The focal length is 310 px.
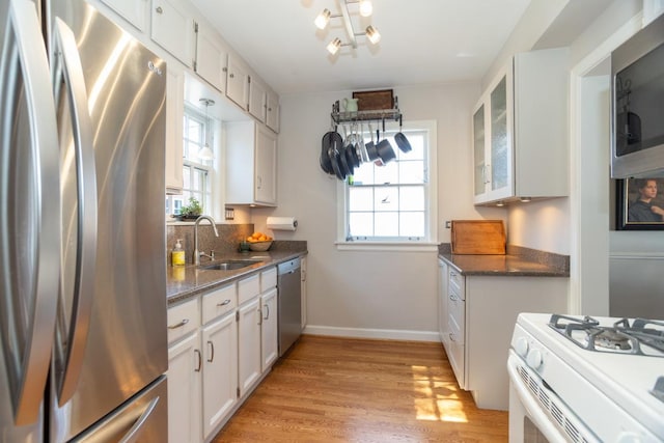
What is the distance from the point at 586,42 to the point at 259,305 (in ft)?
8.43

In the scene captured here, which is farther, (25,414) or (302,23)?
(302,23)

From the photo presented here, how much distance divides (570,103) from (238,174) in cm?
257

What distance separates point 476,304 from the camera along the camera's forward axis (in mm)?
2033

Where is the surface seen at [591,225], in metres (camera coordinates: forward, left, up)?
(1.78, -1.48, -0.02)

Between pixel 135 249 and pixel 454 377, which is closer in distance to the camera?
pixel 135 249

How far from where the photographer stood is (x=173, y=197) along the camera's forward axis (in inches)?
94.4

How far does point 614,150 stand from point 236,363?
2085 mm

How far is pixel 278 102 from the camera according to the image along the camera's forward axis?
3439mm

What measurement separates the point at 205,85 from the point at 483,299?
7.66 ft

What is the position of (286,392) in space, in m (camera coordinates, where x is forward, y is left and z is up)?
(2.23, 0.32, -1.22)

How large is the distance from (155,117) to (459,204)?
9.18 feet

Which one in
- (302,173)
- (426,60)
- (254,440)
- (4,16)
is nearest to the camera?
(4,16)

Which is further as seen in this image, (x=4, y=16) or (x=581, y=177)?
(x=581, y=177)

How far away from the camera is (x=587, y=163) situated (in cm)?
179

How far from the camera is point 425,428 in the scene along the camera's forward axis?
6.05 feet

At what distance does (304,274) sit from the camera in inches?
131

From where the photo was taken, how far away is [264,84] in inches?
122

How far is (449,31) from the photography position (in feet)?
7.54

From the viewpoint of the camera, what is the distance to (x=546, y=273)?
192cm

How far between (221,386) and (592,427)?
167cm

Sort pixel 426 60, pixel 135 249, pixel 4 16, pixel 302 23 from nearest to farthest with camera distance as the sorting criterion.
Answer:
pixel 4 16, pixel 135 249, pixel 302 23, pixel 426 60

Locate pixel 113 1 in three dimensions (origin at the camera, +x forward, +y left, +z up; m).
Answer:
(1.42, 1.00, 1.00)
